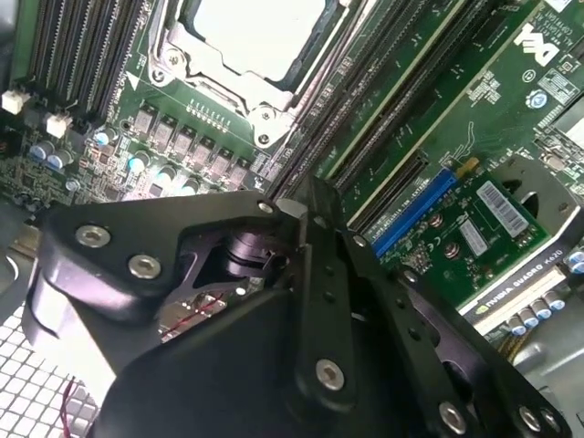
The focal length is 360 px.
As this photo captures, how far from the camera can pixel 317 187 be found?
5.83 inches

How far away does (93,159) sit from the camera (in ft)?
0.626

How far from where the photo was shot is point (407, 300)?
0.098 meters

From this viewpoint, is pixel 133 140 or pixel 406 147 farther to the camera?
pixel 133 140

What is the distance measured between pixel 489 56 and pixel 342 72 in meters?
0.057

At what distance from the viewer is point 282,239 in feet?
0.380

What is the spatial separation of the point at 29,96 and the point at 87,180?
0.050 metres

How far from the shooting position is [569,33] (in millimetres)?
144

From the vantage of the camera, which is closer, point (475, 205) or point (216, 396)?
point (216, 396)

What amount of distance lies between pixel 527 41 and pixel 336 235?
0.115 meters

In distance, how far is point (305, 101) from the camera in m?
0.164

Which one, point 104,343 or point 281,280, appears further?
point 281,280

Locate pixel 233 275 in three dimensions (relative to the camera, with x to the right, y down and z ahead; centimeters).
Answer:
(-1.7, 1.7, 10.6)

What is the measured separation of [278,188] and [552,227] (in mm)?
118

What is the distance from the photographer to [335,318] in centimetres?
7.7

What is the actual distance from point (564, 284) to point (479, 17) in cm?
16.0

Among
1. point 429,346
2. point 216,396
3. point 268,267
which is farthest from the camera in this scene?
point 268,267

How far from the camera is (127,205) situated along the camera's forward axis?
0.084 meters

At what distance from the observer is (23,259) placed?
0.190m

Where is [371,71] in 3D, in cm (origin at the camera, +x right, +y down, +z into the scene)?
(3.5, -6.3, 15.6)

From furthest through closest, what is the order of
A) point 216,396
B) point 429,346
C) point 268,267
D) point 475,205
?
point 475,205 → point 268,267 → point 429,346 → point 216,396

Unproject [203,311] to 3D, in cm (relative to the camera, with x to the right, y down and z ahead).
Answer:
(-5.3, 5.8, 22.0)

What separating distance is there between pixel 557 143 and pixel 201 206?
16.8cm
